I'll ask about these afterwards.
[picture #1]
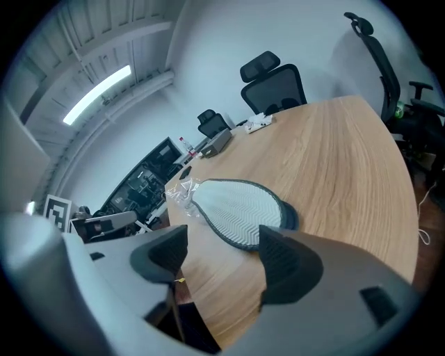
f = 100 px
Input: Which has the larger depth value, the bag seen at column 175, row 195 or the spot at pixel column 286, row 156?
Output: bag seen at column 175, row 195
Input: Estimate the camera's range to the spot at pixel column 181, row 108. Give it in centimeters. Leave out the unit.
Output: 244.3
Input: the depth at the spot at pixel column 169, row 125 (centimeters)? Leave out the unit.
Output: 252.9
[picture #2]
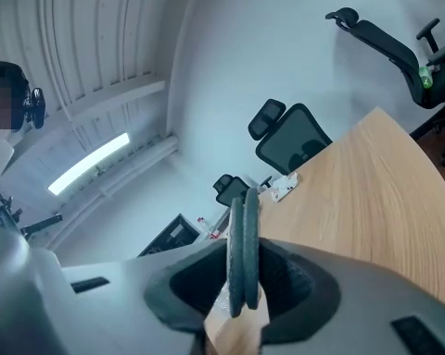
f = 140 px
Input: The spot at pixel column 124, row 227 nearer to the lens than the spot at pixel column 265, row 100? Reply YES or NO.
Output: NO
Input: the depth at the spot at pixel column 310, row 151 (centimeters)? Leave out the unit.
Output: 88.6
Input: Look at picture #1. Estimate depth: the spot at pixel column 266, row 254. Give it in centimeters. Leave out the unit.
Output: 6.9
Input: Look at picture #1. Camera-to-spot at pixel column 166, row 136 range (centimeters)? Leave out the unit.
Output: 255.0
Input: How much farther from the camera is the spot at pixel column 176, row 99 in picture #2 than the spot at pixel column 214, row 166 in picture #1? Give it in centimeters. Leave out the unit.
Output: 163.2
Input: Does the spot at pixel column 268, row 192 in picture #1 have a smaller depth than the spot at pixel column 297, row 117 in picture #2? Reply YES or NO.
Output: YES
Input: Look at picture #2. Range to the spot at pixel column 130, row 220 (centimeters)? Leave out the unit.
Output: 261.4
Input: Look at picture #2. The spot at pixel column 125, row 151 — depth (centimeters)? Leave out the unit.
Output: 269.9
